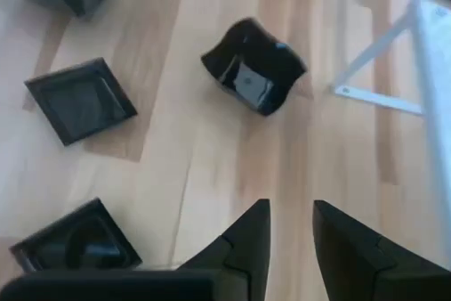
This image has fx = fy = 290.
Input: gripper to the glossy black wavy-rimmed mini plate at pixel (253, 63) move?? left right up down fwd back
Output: Go 2.3 cm to the left, 4.6 cm up and 22.0 cm forward.
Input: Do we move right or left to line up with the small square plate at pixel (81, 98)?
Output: Pretty sure it's left.
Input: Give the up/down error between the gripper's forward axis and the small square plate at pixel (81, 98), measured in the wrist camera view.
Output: 2.0 cm up in the tool frame.
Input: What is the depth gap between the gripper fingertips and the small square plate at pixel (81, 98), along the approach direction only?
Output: Roughly 15.6 cm ahead of the tips.
